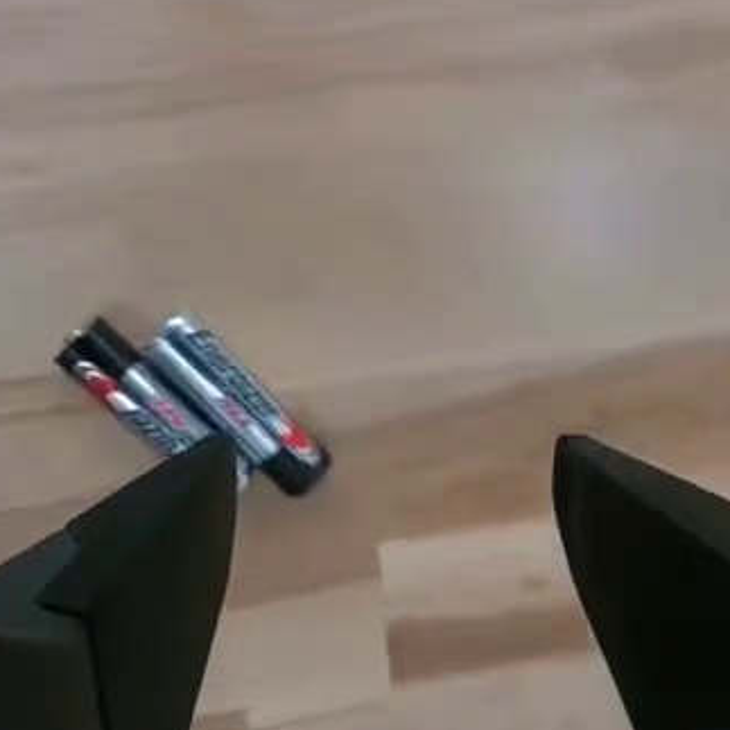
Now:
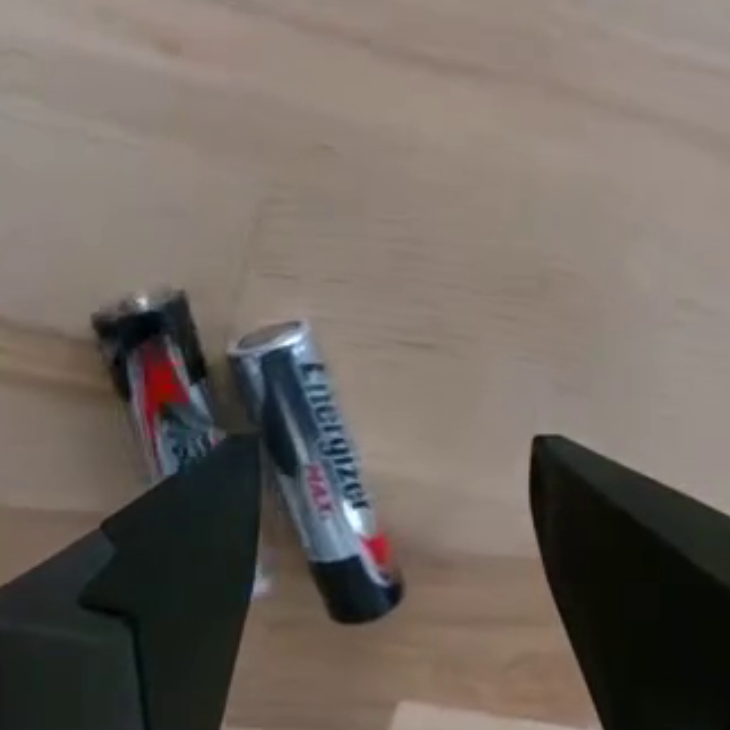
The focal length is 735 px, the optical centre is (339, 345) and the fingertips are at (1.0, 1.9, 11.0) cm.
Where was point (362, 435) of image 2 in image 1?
[262, 366]
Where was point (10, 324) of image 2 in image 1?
[11, 382]
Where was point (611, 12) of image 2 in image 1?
[288, 23]
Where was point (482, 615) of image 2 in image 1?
[405, 460]
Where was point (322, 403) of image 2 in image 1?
[213, 354]
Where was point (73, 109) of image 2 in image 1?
out of view
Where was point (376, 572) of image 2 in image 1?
[303, 455]
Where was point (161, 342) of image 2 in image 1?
[98, 354]
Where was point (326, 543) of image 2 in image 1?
[258, 445]
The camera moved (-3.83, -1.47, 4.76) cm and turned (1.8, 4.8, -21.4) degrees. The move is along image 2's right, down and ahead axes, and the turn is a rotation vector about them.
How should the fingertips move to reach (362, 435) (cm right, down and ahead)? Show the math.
Same point in image 1: (262, 366)
Lens distortion: small
With the camera's turn undone = (262, 366) rotated by (-1.8, -4.8, 21.4) degrees = (194, 348)
Disparity in x = 194 − 362 = -168 px
Pixels from centre = 194 − 339 = -145 px
Depth = (focal length × move right − pixels from centre × move ahead) / disparity = (735 × (-3.83) − (-145) × 4.76) / (-168) = (-2815.05 − (-690.2)) / (-168) = -2124.85 / (-168) = 12.6 cm
Right of the camera = (x − centre x) × depth / focal length = (362 − 339) × 12.6 / 735 = 0.4 cm
Down from the camera = (y − centre y) × depth / focal length = (435 − 345) × 12.6 / 735 = 1.5 cm
Offset = (right, down, depth) − fingertips = (0.4, 1.5, 12.6) − (1.0, 1.9, 11.0) = (-0.6, -0.4, 1.6) cm
Between the fingers? no
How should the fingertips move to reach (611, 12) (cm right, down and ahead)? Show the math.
Same point in image 1: (288, 23)
Lens distortion: small
With the camera's turn undone = (288, 23) rotated by (-1.8, -4.8, 21.4) degrees = (344, 41)
Disparity in x = 344 − 611 = -267 px
Pixels from centre = 344 − 339 = 5 px
Depth = (focal length × move right − pixels from centre × move ahead) / disparity = (735 × (-3.83) − 5 × 4.76) / (-267) = (-2815.05 − 23.8) / (-267) = -2838.85 / (-267) = 10.6 cm
Right of the camera = (x − centre x) × depth / focal length = (611 − 339) × 10.6 / 735 = 3.9 cm
Down from the camera = (y − centre y) × depth / focal length = (12 − 345) × 10.6 / 735 = -4.8 cm
Offset = (right, down, depth) − fingertips = (3.9, -4.8, 10.6) − (1.0, 1.9, 11.0) = (2.9, -6.7, -0.4) cm
Between the fingers? no
